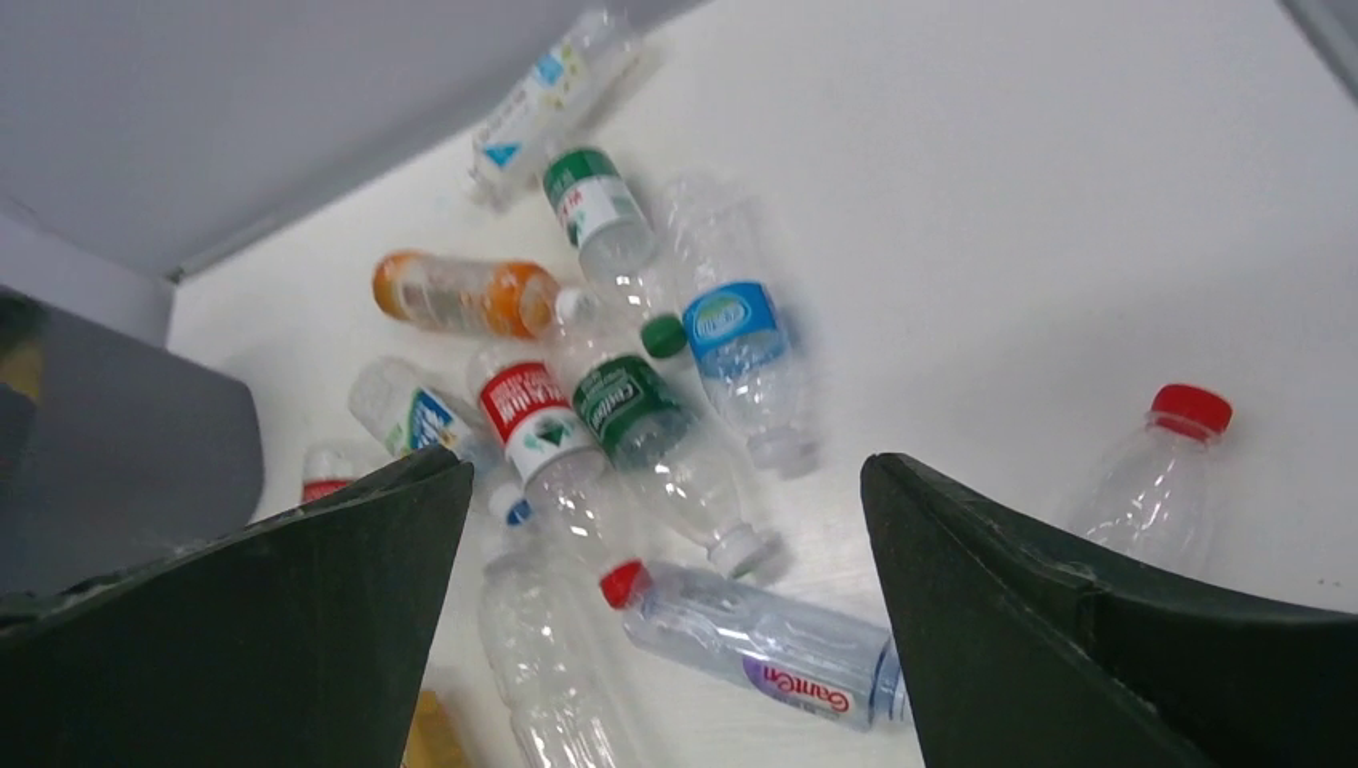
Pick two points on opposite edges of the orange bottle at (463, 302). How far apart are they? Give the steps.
Real span ≈ 6.0 cm
Opposite edges: (461, 331), (468, 260)
Apparent span = √((468 - 461)² + (331 - 260)²) = 71 px
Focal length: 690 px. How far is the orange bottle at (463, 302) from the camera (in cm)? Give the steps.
Distance from the camera = focal length × real span / apparent span = 690 × 6.0 / 71 = 58.3 cm
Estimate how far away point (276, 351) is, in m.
0.747
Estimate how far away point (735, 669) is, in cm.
38.3
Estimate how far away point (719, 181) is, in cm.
55.7
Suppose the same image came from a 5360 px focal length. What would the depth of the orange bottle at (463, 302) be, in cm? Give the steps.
Distance from the camera = focal length × real span / apparent span = 5360 × 6.0 / 71 = 453.0 cm
